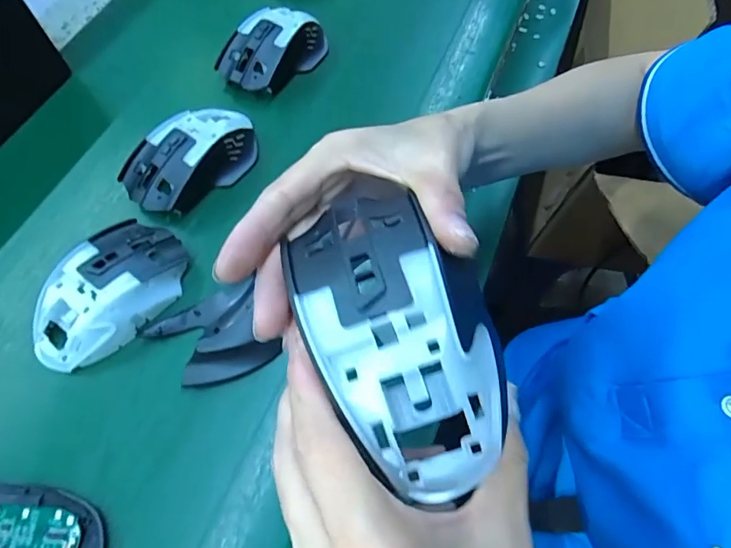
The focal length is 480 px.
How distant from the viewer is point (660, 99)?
0.317 meters

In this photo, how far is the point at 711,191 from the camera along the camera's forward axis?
0.977 ft

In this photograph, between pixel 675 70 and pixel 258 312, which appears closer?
pixel 258 312

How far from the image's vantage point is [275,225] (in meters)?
0.191

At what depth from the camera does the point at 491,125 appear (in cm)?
26.3

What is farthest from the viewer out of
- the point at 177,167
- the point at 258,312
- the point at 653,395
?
the point at 177,167

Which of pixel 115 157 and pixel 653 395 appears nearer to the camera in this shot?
pixel 653 395

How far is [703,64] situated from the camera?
11.29 inches

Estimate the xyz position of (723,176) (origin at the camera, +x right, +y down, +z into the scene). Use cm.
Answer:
(21.2, -5.8, 28.1)

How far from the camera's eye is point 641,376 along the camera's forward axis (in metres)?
0.242

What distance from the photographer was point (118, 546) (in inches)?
10.94

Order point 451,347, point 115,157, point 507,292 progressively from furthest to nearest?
point 507,292 → point 115,157 → point 451,347

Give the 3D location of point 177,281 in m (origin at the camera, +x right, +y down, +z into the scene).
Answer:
(-0.136, 0.005, 0.348)

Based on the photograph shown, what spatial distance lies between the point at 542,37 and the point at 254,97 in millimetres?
286

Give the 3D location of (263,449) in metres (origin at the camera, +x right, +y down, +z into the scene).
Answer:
(-0.064, 0.111, 0.304)

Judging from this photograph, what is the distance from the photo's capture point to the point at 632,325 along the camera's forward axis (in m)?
0.255

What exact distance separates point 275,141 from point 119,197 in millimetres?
141

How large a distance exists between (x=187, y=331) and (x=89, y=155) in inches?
7.93

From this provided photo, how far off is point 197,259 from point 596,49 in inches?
23.89

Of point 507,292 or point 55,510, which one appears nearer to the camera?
point 55,510

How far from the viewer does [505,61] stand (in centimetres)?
45.4

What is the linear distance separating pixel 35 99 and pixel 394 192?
395 mm

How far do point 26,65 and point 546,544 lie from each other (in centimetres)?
58.1
